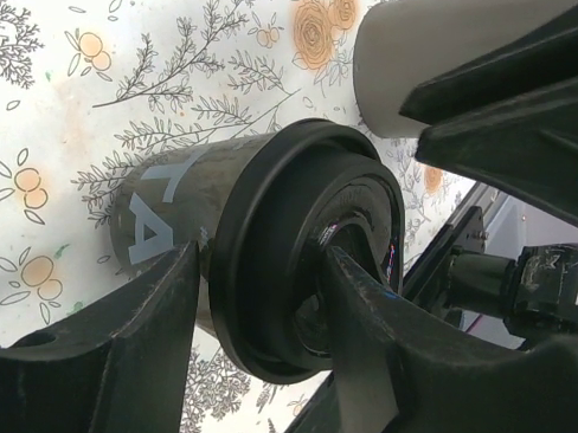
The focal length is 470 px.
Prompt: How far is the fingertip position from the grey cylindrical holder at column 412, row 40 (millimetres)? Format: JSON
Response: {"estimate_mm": 223}

